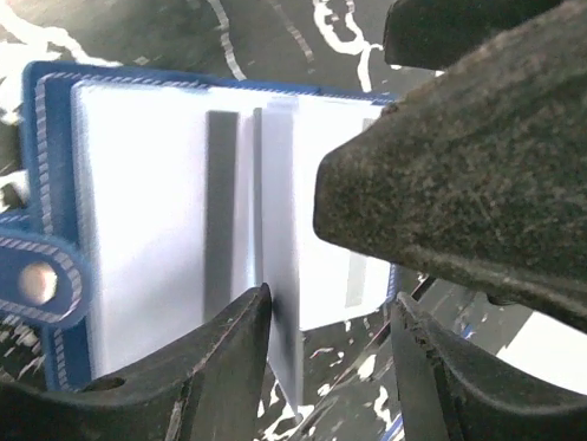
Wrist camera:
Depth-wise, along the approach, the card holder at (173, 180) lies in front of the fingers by 0.026 m.
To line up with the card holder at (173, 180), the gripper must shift left.
